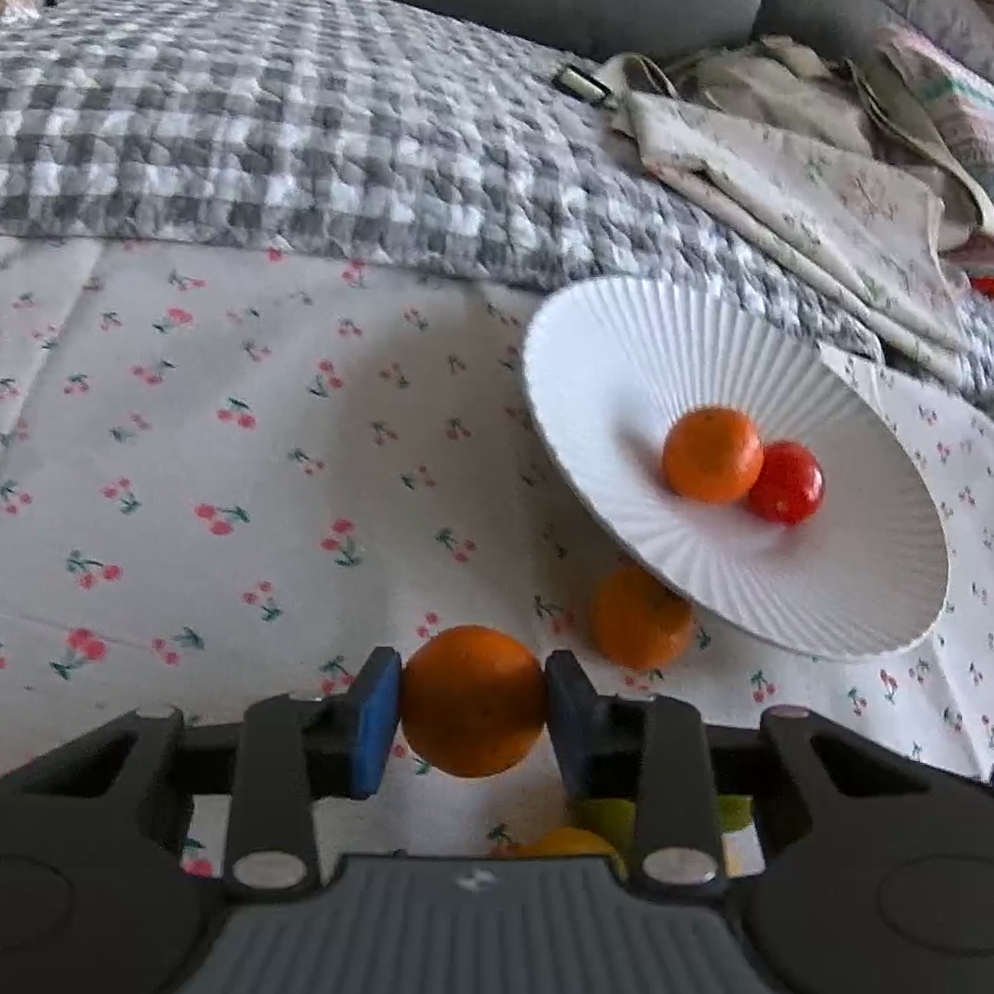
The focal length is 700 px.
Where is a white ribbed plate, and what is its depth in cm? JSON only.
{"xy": [621, 355], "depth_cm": 30.7}
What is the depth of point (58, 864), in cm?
5.4
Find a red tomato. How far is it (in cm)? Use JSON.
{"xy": [787, 490], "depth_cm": 27.8}
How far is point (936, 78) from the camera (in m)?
0.53
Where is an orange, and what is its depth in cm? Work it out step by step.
Position in the image: (470, 689)
Opposite edges: (473, 625), (473, 777)
Size in the image = 777 − 625 = 152 px
Physical size ≈ 3.2 cm
Distance from the camera = focal length × physical size / size in the image = 700 × 3.2 / 152 = 14.7 cm
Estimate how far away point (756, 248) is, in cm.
41.3
